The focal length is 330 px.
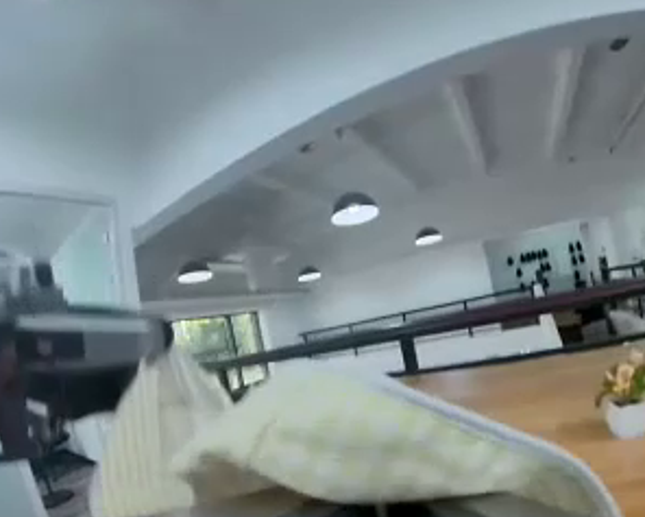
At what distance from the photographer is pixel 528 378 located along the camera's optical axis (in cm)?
84.9

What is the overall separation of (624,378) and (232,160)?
2135mm

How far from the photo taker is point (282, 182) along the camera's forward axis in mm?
5070

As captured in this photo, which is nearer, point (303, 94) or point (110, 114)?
point (303, 94)

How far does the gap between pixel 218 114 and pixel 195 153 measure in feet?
1.031

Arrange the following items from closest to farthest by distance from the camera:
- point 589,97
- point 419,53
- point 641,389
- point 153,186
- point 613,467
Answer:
point 613,467 → point 641,389 → point 419,53 → point 153,186 → point 589,97

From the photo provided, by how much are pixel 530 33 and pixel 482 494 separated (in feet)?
5.755

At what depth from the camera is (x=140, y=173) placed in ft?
8.854

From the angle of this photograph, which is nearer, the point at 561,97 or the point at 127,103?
the point at 127,103

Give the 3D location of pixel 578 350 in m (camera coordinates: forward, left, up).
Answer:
(0.974, -0.962, -0.324)

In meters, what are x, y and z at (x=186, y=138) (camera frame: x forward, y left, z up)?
(2.357, 0.992, 0.874)

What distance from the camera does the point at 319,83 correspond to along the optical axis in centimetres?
173.5

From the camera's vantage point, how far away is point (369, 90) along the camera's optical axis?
61.75 inches

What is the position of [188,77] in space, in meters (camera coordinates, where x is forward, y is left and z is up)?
(2.406, 1.043, 1.385)

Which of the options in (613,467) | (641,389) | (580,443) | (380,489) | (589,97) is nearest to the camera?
(380,489)

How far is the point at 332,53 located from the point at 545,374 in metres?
1.842

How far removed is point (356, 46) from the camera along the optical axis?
64.14 inches

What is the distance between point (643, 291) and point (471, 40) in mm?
1315

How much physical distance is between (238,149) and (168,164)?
0.779m

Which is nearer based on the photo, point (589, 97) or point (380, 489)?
point (380, 489)

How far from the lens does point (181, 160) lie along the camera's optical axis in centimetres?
236.7

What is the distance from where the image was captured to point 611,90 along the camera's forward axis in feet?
10.763

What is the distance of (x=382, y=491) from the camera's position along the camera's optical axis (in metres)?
0.077
